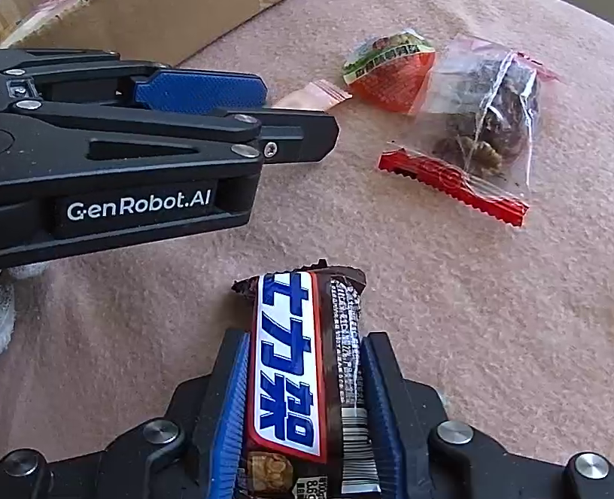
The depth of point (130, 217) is 9.1cm.
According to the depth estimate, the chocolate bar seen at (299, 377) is 10.4cm from the camera.
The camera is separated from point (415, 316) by 13.6cm.
